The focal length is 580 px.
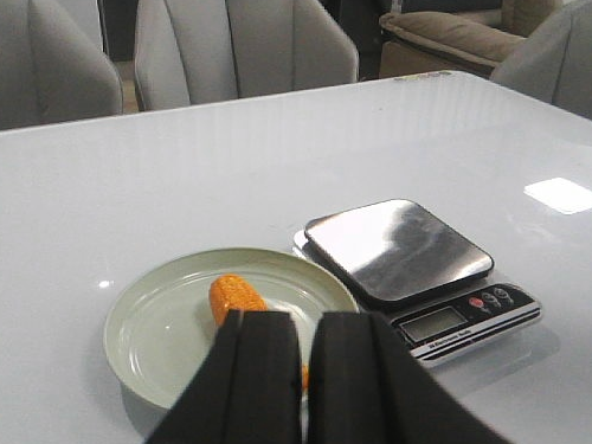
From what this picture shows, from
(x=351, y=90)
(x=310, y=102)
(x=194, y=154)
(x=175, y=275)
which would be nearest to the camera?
(x=175, y=275)

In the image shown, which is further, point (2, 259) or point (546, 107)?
point (546, 107)

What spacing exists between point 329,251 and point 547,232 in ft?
0.91

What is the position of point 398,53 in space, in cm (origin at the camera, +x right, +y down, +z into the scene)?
(35.0, -57.5, 197.8)

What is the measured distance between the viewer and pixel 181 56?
1.19m

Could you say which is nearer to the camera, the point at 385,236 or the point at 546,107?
the point at 385,236

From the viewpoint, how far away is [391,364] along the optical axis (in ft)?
0.30

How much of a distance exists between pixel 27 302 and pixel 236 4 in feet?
3.00

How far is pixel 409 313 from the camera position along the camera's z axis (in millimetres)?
479

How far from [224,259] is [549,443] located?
0.988ft

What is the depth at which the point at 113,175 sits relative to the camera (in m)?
0.73

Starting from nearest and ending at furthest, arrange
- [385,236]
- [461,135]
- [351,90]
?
[385,236], [461,135], [351,90]

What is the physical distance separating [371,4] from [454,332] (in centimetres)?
196.9

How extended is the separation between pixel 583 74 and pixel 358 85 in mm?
438

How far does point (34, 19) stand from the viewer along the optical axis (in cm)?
103.6

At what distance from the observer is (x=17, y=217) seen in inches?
24.99

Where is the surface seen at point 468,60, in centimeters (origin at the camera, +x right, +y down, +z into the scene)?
(51.8, -48.4, 174.0)

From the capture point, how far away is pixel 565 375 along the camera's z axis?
46.1 cm

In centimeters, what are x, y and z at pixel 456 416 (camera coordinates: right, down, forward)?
(2.2, 2.6, 7.8)

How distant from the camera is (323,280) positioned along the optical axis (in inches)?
20.12

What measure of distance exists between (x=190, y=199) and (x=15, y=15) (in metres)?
0.61

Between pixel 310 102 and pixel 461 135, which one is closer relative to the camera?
pixel 461 135

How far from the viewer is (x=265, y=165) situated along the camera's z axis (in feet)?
2.52
